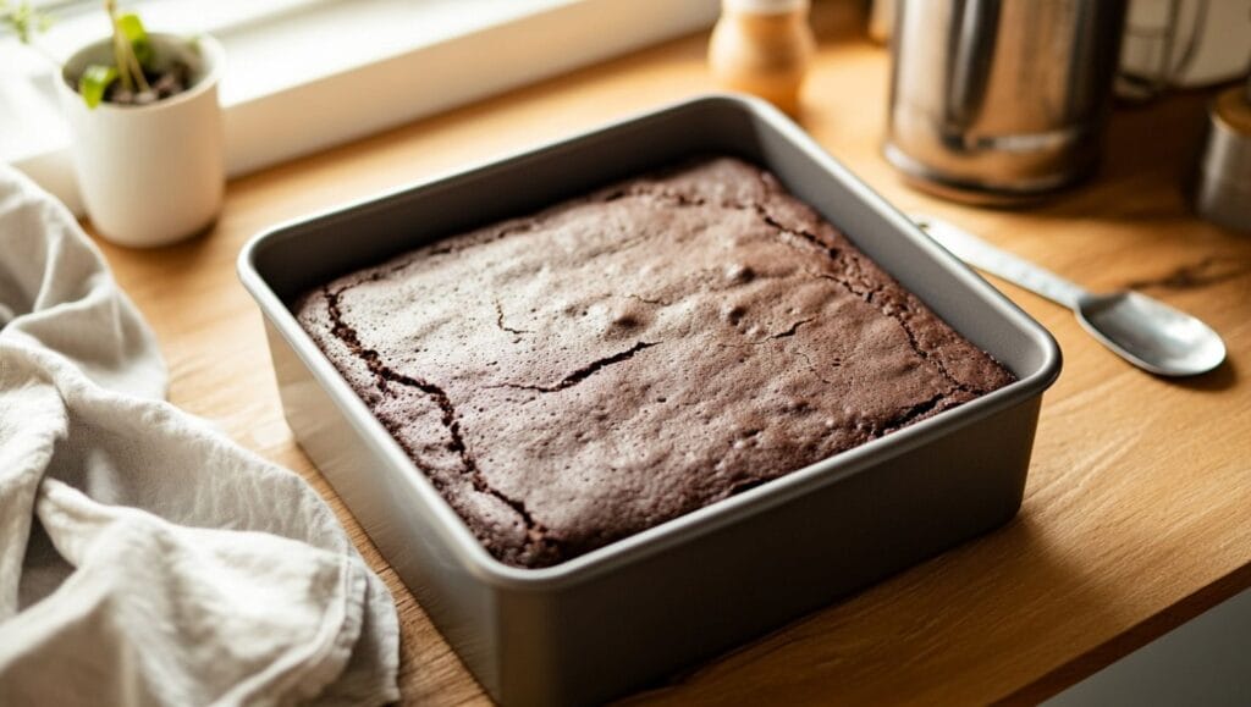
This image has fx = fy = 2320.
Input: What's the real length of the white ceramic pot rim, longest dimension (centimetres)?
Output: about 6.7 centimeters
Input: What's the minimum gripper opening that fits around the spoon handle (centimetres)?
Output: about 1.0 centimeters
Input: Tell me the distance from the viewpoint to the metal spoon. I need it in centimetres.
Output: about 90.4 centimeters
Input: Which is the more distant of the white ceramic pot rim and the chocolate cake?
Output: the white ceramic pot rim
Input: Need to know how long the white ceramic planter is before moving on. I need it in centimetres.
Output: about 8.5 centimeters
